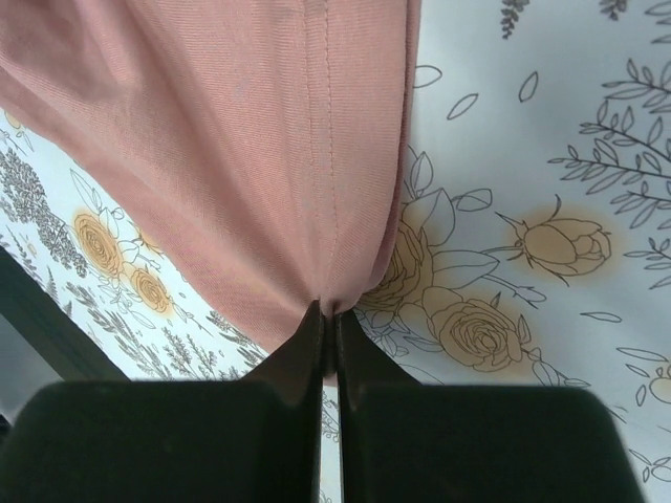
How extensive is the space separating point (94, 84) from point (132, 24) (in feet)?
0.090

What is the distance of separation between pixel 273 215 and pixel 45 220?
0.187 meters

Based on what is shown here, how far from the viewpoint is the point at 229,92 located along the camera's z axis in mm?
132

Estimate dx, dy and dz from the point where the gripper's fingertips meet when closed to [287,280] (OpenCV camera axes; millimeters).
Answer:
(-17, -10, 5)

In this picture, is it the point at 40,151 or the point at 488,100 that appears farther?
the point at 40,151

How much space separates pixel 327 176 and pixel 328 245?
0.076 ft

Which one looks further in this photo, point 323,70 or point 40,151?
point 40,151

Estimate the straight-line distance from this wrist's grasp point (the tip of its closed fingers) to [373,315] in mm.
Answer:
15

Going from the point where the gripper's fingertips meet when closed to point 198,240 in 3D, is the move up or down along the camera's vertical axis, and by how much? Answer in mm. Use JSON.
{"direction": "up", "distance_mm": 26}

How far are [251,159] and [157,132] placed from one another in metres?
0.036

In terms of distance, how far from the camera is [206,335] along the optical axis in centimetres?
21.2

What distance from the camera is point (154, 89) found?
0.142m

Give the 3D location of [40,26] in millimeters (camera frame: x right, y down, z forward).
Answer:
(-109, -85, 151)

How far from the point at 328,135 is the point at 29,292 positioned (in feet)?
1.054

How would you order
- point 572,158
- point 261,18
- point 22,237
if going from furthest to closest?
point 22,237
point 261,18
point 572,158

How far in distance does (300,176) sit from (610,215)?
0.278 feet

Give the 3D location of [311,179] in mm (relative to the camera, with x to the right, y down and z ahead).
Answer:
(-7, -24, 129)

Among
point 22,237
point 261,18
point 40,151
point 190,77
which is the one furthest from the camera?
point 22,237

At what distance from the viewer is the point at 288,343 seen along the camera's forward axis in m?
0.102

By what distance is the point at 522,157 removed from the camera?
9.8 centimetres

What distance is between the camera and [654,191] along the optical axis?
0.088 meters

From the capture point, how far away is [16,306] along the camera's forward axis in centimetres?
35.7

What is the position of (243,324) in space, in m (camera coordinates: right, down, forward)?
(-0.039, 0.029, 0.174)

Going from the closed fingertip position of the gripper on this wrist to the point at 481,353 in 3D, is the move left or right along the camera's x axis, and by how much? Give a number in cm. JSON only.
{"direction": "right", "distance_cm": 4.7}

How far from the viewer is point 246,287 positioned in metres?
0.168

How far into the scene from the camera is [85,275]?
0.834ft
